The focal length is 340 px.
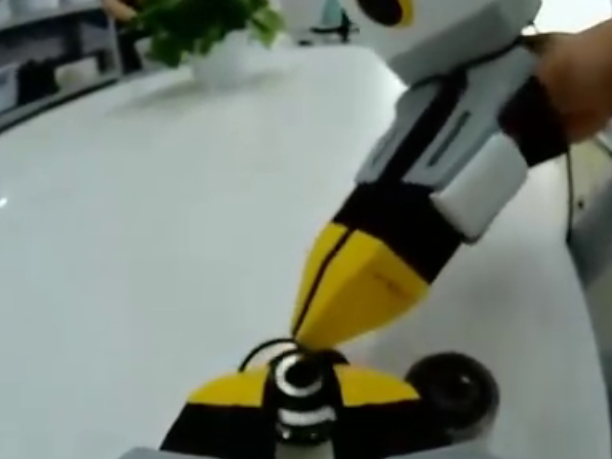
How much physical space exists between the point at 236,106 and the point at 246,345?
475 millimetres

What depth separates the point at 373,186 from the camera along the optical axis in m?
0.14

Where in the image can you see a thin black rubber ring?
(262, 355)

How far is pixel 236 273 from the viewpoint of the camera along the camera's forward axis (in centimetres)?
20.4

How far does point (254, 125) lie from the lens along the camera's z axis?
44.4 centimetres

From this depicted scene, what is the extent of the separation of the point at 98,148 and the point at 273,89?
1.223 ft

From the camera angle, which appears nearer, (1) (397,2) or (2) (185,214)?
(1) (397,2)

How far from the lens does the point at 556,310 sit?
161 mm

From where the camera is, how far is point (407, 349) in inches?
6.08

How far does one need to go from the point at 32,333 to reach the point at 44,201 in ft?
0.69

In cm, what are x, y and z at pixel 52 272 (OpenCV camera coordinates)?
(-18.7, 3.4, 20.1)

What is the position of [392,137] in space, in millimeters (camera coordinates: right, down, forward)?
(40, -42, 149)

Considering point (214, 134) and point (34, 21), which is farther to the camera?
point (34, 21)

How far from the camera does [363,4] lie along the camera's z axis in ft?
0.38

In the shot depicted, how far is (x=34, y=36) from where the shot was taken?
1607mm

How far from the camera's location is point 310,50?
4.534ft

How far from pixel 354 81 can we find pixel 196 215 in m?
0.59

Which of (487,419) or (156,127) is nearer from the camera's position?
(487,419)

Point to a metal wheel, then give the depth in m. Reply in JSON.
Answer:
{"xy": [304, 400], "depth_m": 0.115}
